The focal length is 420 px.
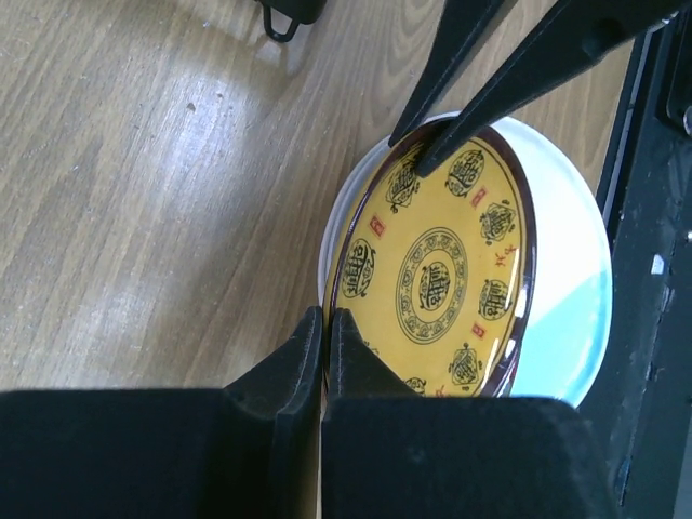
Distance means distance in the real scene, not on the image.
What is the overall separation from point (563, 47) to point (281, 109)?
0.16m

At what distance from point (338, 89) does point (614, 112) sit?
0.776ft

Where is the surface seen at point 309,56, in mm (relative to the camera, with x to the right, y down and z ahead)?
(-23, -120, 243)

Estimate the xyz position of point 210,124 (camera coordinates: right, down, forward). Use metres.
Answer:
(-0.073, -0.074, 0.222)

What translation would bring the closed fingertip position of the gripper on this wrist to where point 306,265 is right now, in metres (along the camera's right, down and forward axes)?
(-0.017, -0.018, 0.088)

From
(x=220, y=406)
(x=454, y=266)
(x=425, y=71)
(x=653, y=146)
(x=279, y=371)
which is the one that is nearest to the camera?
(x=220, y=406)

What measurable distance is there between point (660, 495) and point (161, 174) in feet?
1.41

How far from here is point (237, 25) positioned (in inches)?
9.01

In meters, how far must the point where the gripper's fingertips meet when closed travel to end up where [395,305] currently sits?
0.04

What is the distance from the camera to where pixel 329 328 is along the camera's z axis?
0.416 ft

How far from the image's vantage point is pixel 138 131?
20.9cm

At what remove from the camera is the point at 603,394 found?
0.32 m

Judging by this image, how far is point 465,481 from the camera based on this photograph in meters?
0.03

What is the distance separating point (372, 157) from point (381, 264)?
8.6 centimetres

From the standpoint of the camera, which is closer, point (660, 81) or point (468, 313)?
point (468, 313)

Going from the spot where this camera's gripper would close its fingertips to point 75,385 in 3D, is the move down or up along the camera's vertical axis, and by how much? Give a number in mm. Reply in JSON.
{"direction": "down", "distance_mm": 37}

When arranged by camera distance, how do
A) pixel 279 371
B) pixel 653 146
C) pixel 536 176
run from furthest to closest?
pixel 653 146, pixel 536 176, pixel 279 371

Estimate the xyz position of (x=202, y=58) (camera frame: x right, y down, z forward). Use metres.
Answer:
(-0.077, -0.109, 0.221)

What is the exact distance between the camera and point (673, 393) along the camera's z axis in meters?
0.34

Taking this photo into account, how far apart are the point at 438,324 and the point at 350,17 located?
0.19 metres

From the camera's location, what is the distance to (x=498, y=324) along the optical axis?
213 mm

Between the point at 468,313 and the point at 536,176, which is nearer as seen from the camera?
the point at 468,313

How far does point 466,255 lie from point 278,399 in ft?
0.50

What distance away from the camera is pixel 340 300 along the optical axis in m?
0.16

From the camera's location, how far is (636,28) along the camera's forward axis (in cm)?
9.6

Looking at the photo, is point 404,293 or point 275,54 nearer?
point 404,293

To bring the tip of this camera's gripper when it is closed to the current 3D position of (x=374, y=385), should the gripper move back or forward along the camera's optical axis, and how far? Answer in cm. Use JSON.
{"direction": "back", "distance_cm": 6.8}
